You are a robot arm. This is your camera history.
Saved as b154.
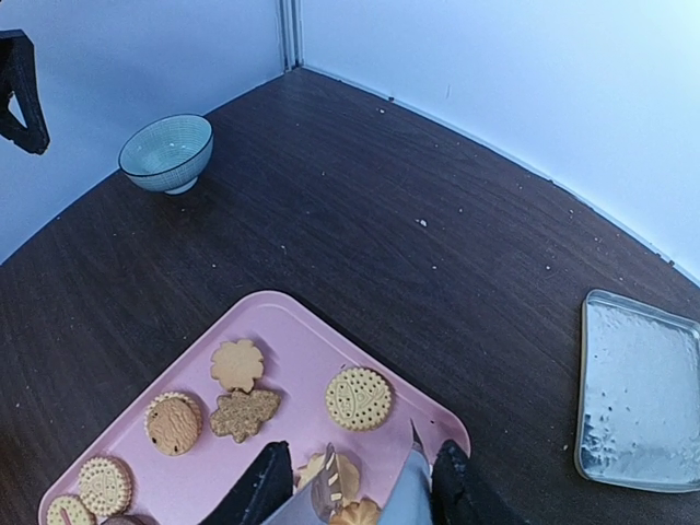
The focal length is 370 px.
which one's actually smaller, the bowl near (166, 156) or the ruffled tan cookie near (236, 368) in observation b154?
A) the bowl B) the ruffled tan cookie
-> B)
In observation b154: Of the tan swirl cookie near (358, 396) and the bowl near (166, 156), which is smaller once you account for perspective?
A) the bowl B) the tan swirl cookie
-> B)
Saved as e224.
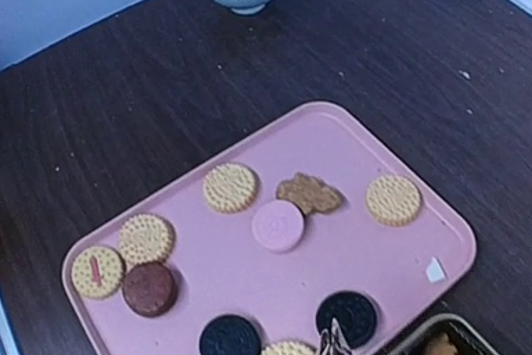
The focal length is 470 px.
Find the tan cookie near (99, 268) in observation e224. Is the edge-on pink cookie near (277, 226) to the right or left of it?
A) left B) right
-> B)
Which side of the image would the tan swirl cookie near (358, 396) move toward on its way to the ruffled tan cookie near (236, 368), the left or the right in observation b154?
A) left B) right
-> A)
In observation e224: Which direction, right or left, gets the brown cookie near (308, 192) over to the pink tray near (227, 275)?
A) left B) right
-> A)
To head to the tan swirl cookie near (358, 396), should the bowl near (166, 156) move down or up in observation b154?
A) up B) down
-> B)
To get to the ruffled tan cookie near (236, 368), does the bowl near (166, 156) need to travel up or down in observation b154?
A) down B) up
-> A)
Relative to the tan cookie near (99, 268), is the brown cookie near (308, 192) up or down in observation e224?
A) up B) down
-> A)
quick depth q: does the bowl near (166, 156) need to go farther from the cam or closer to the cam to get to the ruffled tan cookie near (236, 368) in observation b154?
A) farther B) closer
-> B)
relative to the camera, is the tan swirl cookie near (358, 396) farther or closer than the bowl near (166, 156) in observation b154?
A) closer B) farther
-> A)
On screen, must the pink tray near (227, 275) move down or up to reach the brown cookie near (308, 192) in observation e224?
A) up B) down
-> A)
